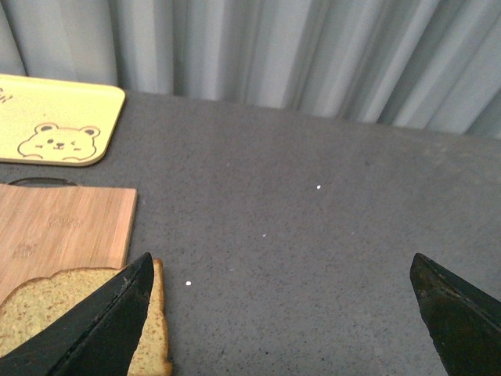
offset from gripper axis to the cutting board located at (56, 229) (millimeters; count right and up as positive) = (-228, -142)
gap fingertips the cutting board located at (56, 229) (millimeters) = 338
